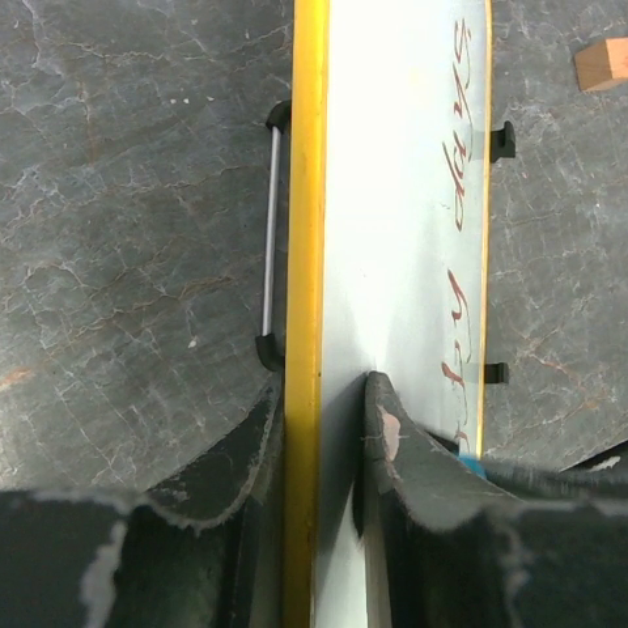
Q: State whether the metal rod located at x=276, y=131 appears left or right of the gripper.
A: left
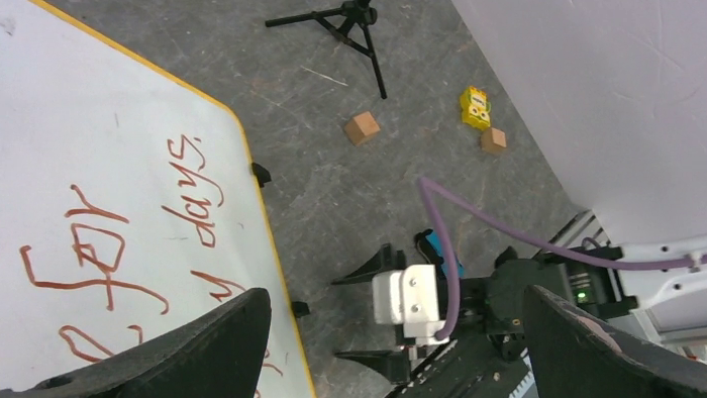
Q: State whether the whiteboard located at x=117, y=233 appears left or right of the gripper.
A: left
